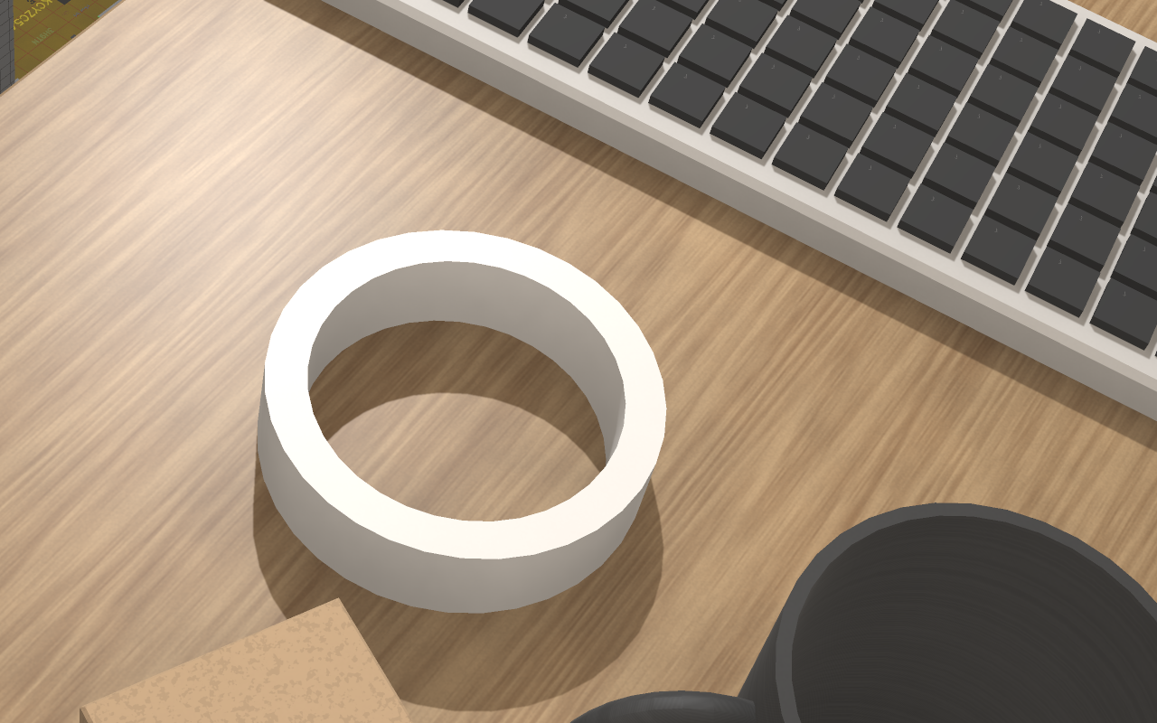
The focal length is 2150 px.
Prompt: please estimate depth for the surface at (350, 654)
Response: roughly 0.457 m

Prompt: please estimate depth for the surface at (776, 183)
Response: roughly 0.583 m

Prompt: please estimate depth for the surface at (799, 598)
Response: roughly 0.398 m

Prompt: please estimate depth for the surface at (153, 154)
Response: roughly 0.566 m

